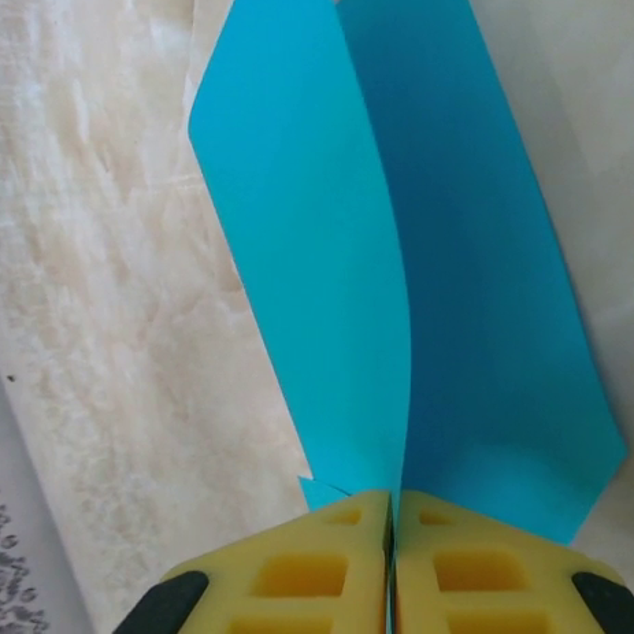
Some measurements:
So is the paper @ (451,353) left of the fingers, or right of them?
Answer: right
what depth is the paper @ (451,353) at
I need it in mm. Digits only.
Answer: 102
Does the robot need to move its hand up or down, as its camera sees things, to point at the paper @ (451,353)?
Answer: up
